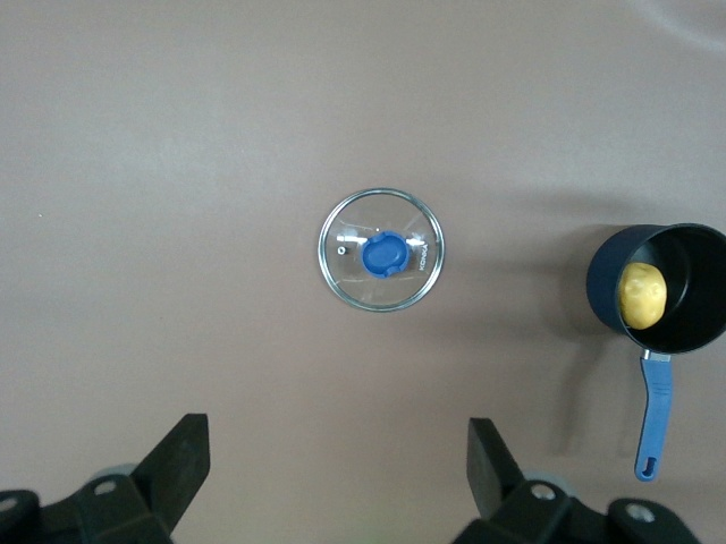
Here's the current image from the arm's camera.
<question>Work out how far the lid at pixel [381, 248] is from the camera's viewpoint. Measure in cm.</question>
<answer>56.8 centimetres</answer>
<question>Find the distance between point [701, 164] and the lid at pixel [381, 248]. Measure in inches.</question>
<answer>18.6 inches</answer>
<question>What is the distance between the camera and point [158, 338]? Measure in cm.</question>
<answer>61.8 centimetres</answer>
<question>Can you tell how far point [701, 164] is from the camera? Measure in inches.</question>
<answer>24.2 inches</answer>
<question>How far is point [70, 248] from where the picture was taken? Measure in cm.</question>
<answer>59.5 centimetres</answer>
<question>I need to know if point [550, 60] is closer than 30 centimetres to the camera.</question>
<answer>no</answer>
